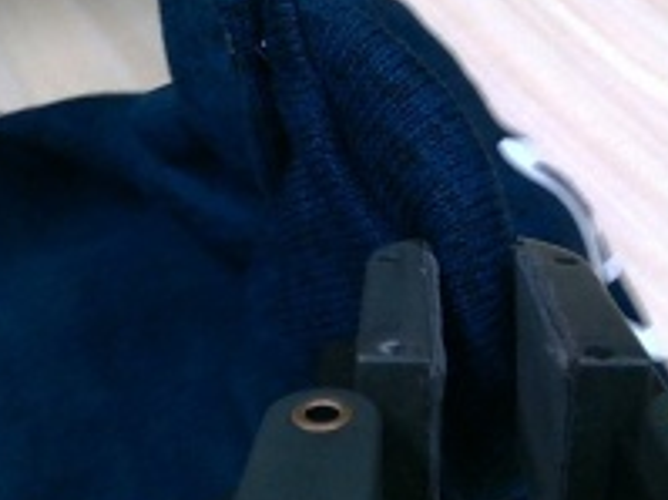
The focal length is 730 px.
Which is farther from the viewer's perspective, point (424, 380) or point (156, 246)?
point (156, 246)

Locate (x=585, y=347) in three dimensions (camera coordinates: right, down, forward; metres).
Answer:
(0.026, 0.010, 0.073)

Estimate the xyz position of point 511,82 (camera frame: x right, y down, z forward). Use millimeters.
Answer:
(72, -67, 287)

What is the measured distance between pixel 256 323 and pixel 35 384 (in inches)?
2.46

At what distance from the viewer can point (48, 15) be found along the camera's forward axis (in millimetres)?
318

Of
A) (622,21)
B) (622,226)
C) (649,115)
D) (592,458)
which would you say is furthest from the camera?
(622,21)

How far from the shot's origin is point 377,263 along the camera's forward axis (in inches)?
3.74

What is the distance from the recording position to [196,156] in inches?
8.91

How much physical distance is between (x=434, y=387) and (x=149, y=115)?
18.0 centimetres

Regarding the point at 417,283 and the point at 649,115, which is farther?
the point at 649,115

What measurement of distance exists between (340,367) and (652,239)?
192 millimetres

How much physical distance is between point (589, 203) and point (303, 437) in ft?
0.69

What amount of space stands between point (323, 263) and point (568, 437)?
0.05m

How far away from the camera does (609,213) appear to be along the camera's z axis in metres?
0.25

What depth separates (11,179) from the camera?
24.2 centimetres

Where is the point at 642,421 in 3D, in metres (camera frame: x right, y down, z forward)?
(0.029, 0.016, 0.067)

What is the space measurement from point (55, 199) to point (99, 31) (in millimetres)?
101

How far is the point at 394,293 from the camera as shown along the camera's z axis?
0.09 metres

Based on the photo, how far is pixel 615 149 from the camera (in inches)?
10.46

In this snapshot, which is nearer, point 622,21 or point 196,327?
point 196,327

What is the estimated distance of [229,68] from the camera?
125 mm

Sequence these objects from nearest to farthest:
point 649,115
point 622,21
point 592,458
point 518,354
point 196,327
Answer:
point 592,458
point 518,354
point 196,327
point 649,115
point 622,21

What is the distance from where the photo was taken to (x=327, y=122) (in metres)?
0.11
